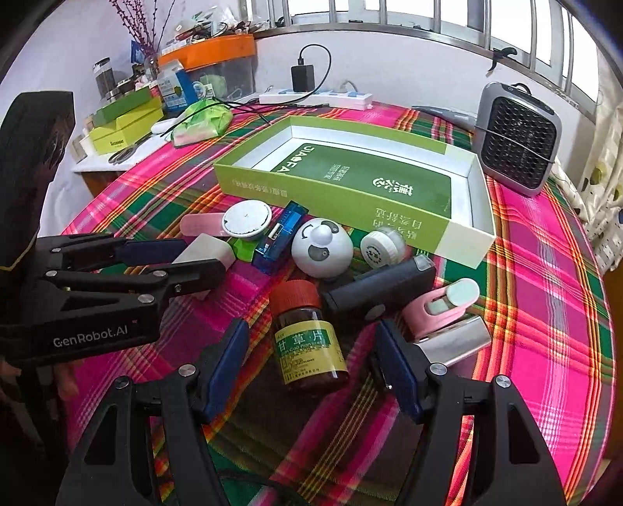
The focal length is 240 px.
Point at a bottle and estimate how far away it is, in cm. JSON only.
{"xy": [308, 352], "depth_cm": 9.4}
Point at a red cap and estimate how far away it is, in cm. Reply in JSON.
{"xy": [293, 294], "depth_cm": 11.6}
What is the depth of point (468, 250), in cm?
14.1
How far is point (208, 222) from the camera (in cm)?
16.6
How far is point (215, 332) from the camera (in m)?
0.134
